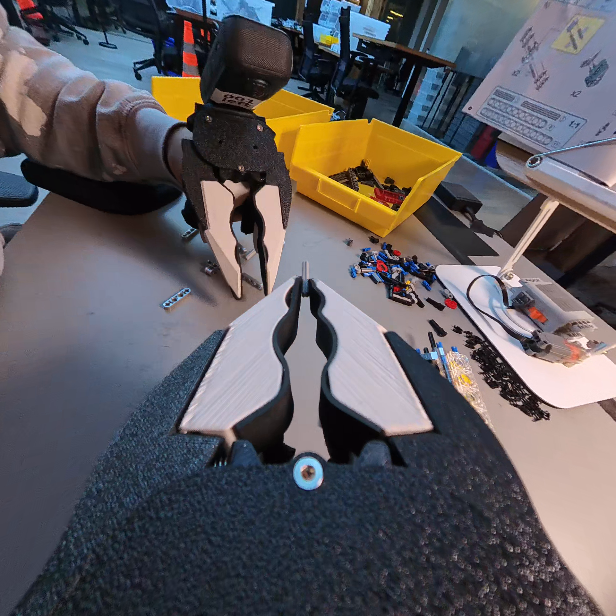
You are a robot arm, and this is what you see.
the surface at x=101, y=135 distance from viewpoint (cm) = 26.7
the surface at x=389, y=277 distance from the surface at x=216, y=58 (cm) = 27.4
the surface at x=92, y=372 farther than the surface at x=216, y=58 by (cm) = 3.0
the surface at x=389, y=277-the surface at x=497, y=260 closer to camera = surface at x=389, y=277
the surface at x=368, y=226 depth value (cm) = 42.6
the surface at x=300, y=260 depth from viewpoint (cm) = 34.2
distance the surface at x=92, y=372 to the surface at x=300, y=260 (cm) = 23.9
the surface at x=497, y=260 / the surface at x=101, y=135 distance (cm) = 59.4
